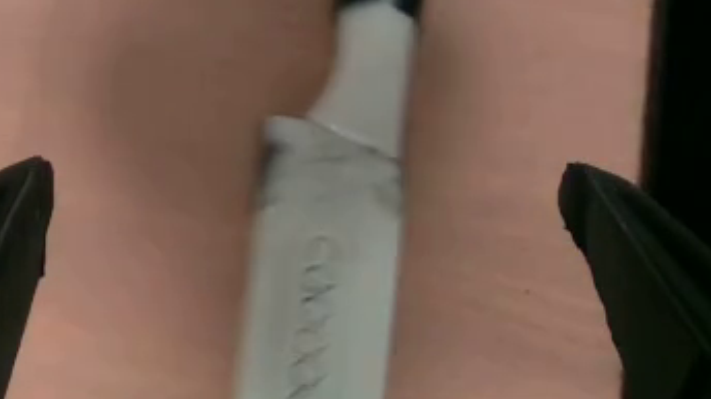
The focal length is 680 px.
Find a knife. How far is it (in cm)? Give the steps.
Location: (313, 360)
Opposite edges: (263, 182), (402, 198)
Size in the image = √((402 - 263)² + (198 - 182)²) = 140 px
Physical size ≈ 4.4 cm
Distance = focal length × physical size / size in the image = 680 × 4.4 / 140 = 21.4 cm
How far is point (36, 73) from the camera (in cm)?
21.9
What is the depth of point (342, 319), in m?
0.20
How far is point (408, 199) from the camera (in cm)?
21.4
